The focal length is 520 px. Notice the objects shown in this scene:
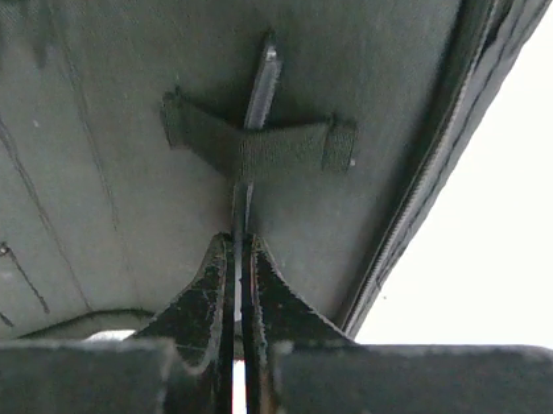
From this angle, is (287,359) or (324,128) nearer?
(287,359)

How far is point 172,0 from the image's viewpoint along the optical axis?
88mm

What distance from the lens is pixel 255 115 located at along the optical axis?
0.11m

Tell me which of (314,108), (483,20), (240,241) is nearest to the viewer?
(483,20)

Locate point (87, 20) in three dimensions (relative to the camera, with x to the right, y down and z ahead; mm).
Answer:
(-35, -34, 91)

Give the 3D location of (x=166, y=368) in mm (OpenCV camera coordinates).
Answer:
(-7, 11, 35)

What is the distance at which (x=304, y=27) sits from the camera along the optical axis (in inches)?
3.66

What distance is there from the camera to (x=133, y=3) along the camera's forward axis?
0.290ft

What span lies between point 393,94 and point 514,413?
8.1 cm

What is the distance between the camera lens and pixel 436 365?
1.37 inches

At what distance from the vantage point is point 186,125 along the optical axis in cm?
11.2

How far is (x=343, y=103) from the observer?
108 mm

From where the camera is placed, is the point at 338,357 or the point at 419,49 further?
the point at 419,49

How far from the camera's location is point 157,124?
0.373ft

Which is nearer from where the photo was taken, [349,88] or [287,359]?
[287,359]

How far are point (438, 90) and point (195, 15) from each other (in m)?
0.05

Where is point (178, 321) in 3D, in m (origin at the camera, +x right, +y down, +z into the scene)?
(-0.017, 0.019, 0.088)

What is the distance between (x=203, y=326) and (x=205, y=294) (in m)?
0.01

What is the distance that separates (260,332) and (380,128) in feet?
0.18

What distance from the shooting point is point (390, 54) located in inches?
3.84

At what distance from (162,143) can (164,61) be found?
0.97 inches

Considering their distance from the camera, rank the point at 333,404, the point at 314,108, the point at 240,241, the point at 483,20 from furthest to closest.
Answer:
the point at 240,241
the point at 314,108
the point at 483,20
the point at 333,404

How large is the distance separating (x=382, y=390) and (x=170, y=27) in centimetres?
7.9
